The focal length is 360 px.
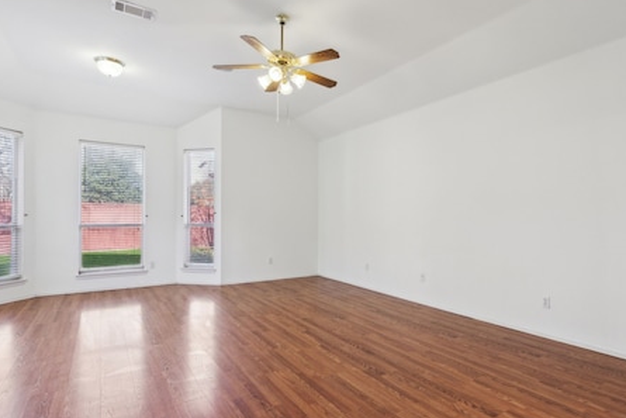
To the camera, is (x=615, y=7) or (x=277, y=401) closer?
(x=277, y=401)

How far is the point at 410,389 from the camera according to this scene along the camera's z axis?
2498 millimetres

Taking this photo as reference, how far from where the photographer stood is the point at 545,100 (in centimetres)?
365

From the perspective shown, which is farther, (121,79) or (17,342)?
(121,79)

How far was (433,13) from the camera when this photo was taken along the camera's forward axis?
333cm

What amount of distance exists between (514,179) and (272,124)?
4.48 metres

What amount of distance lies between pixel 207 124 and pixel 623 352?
6484 mm

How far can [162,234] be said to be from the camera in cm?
670

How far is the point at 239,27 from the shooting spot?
12.2 feet

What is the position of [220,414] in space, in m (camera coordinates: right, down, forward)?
(-0.57, 1.29, 2.24)

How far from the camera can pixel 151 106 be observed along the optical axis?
616 cm

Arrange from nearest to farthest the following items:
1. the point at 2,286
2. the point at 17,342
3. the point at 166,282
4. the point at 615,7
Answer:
the point at 615,7
the point at 17,342
the point at 2,286
the point at 166,282

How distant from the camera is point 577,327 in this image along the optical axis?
10.7 ft

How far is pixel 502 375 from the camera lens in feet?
8.79

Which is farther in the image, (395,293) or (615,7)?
(395,293)

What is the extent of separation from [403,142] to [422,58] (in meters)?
1.48

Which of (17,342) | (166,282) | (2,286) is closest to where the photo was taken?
(17,342)

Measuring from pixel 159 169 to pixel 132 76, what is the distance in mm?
1908

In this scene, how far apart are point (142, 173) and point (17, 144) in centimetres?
166

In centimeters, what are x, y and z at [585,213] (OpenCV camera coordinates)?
(262, 4, 326)

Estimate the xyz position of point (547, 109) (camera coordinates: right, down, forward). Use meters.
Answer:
(2.44, -1.03, 3.62)

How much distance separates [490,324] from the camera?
400 centimetres

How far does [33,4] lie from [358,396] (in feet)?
14.0
